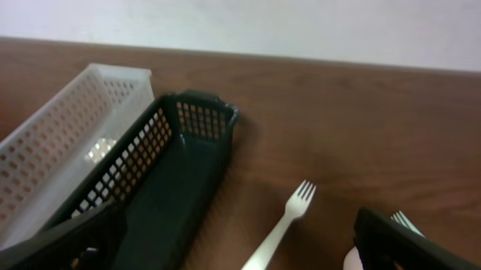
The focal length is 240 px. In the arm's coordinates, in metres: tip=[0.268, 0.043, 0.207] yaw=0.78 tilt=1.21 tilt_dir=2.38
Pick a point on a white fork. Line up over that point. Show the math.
White fork: at (301, 198)
Spot straight below the gripper: below the image
Error right in the image ≈ 0.069 m
Error up in the image ≈ 0.130 m
Image right, in the arm's axes = (cos(yaw), sin(yaw)) = (cos(0.78), sin(0.78)) = (0.711, 0.703)
Image up, in the arm's axes = (-sin(yaw), cos(yaw)) = (-0.703, 0.711)
Move = error right · image right + error up · image up = 0.069 · (0.711, 0.703) + 0.130 · (-0.703, 0.711) = (-0.042, 0.141) m
New position = tip + move = (0.268, 0.043) + (-0.042, 0.141) = (0.226, 0.184) m
Length of the move = √((-0.042)² + 0.141²) = 0.147 m
Lined up before moving (within 0.02 m)? 0.147 ≥ 0.02, so no
